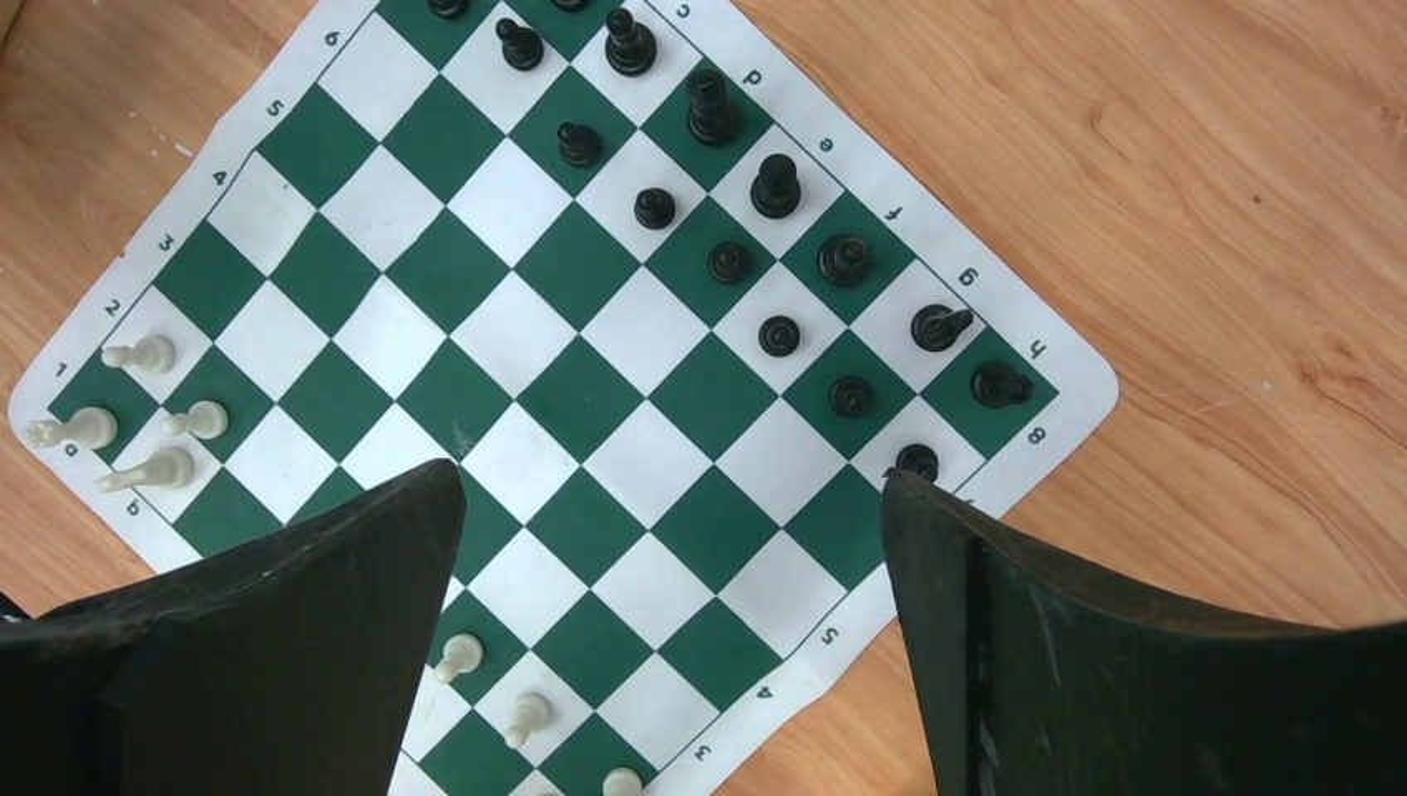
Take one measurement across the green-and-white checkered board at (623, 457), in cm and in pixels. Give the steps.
Actual span ~ 33.3 cm
Opposite edges: (245, 98), (844, 667)
Apparent span = sqrt((844 - 245)**2 + (667 - 98)**2) = 826 px
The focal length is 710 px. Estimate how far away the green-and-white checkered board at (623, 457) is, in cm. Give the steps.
Depth = focal length * actual span / apparent span = 710 * 33.3 / 826 = 28.6 cm
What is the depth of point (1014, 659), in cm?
8.4
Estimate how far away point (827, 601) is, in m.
0.282
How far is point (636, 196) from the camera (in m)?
0.276
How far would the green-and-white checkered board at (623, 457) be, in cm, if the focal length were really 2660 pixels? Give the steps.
Depth = focal length * actual span / apparent span = 2660 * 33.3 / 826 = 107.2 cm
